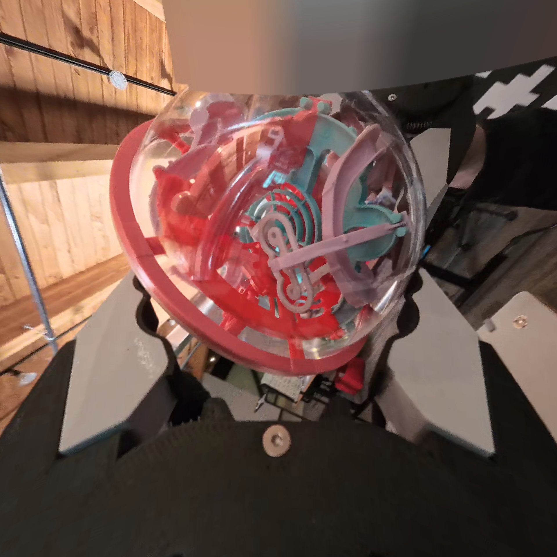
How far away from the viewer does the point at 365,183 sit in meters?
0.10

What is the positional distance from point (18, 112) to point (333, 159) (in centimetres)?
258.3

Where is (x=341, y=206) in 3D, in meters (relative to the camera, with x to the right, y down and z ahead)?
(0.025, -0.028, 0.091)

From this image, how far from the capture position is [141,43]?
2.16 meters

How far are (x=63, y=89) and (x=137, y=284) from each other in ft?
8.88

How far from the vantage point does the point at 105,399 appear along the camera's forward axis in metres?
0.06

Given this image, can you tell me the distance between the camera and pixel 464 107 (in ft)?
0.52

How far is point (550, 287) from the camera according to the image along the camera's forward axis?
125.7 centimetres

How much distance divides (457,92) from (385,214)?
5.54 inches

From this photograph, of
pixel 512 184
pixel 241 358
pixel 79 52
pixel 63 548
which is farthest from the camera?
pixel 79 52

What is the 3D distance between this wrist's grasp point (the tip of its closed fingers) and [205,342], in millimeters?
80

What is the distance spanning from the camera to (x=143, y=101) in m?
2.41

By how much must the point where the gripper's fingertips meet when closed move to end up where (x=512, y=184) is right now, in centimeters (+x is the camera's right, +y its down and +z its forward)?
(25.6, -8.7, 10.5)

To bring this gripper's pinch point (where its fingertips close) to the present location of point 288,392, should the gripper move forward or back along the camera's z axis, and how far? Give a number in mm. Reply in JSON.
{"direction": "forward", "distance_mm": 1719}

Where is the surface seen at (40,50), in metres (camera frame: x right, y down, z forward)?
(-1.559, -1.494, 1.529)

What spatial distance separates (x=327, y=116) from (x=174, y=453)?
0.12 metres

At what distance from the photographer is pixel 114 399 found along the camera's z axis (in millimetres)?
60

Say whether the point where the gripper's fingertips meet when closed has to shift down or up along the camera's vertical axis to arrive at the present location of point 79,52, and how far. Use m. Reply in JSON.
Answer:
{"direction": "up", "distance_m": 1.692}

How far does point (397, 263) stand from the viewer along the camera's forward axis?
101 millimetres

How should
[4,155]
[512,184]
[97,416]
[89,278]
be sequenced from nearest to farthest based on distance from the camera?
1. [97,416]
2. [512,184]
3. [4,155]
4. [89,278]

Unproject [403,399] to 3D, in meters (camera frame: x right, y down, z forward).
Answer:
(0.032, 0.032, 0.061)

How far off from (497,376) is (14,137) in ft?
8.73

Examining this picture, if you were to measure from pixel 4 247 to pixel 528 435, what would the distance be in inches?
110.93

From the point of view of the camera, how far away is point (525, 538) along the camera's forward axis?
0.04 m

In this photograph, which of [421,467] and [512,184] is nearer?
[421,467]

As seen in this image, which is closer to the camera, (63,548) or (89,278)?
(63,548)

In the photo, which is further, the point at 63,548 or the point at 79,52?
the point at 79,52
